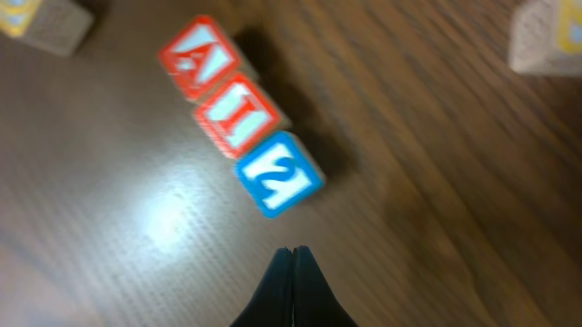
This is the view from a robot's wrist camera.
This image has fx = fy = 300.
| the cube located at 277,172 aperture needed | 31 mm. |
